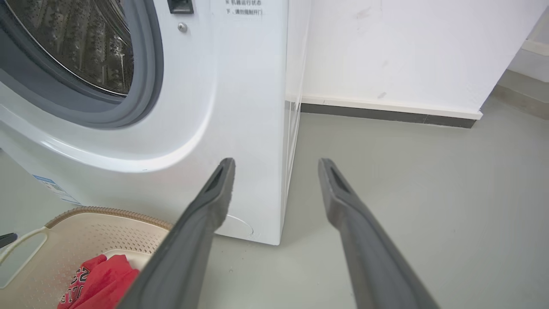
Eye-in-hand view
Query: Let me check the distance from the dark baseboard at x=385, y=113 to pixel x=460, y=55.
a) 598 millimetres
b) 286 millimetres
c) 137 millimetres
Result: b) 286 millimetres
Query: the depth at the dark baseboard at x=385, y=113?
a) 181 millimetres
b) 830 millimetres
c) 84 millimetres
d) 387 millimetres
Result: b) 830 millimetres
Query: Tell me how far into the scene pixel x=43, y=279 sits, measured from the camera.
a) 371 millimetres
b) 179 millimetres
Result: a) 371 millimetres
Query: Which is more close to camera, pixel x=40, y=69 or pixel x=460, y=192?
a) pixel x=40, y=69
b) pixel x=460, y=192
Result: a) pixel x=40, y=69
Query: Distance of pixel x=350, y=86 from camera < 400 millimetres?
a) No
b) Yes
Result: a) No
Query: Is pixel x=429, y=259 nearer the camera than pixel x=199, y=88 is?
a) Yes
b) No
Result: b) No
